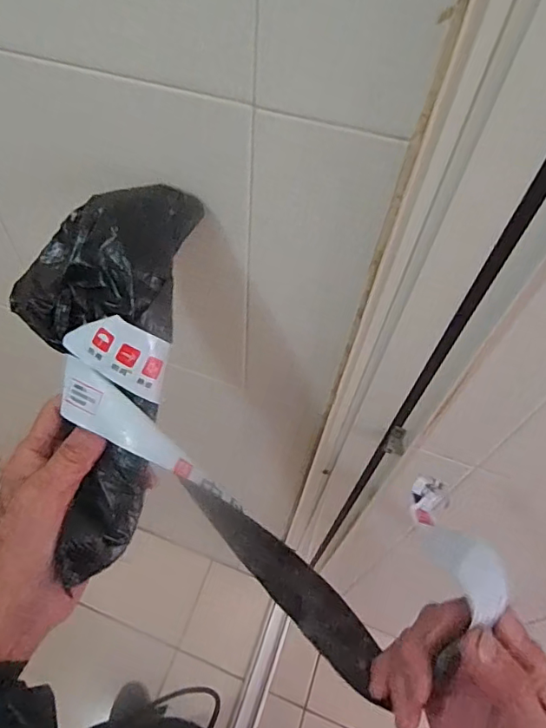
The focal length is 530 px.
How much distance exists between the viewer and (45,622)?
306mm

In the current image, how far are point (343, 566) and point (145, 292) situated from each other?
0.591 m

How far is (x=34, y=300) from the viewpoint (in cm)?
32.3

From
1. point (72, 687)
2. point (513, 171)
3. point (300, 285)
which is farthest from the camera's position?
point (72, 687)

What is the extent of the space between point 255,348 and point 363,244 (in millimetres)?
183

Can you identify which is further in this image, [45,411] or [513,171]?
[45,411]

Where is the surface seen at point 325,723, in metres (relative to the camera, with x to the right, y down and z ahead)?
(0.114, 0.837, 1.234)

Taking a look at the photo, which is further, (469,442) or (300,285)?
(469,442)

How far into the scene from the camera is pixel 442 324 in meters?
0.398

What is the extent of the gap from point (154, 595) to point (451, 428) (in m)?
1.073

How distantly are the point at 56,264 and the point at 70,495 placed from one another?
0.485 ft

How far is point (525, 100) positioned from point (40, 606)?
14.62 inches

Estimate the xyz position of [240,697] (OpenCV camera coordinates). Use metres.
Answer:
(-0.084, 0.792, 1.241)

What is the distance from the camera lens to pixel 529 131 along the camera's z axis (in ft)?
0.892

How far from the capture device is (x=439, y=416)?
0.500 m

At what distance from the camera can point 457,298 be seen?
0.372 m

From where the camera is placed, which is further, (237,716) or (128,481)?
(237,716)

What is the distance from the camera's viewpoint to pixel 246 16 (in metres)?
0.271

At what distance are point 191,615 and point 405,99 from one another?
131.6 cm

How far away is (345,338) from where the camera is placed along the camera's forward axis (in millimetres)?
449

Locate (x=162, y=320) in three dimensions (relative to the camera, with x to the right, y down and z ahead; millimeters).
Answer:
(-71, -27, 329)

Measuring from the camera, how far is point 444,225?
330 millimetres

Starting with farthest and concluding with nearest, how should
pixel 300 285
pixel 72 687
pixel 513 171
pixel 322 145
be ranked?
pixel 72 687
pixel 300 285
pixel 322 145
pixel 513 171
